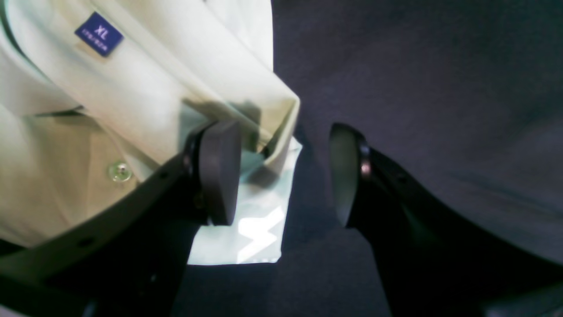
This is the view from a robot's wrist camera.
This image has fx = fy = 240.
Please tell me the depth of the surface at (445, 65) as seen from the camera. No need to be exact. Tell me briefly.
It's roughly 16 cm from the lens.
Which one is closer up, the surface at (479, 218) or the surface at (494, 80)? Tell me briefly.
Looks like the surface at (494, 80).
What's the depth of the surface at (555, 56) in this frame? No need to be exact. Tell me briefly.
Approximately 17 cm.
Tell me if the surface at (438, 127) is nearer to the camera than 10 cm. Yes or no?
No
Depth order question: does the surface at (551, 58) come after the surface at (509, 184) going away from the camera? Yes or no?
No
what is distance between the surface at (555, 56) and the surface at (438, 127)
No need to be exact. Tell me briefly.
Approximately 9 cm.
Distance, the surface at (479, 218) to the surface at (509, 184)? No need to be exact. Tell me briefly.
I'd say 4 cm.
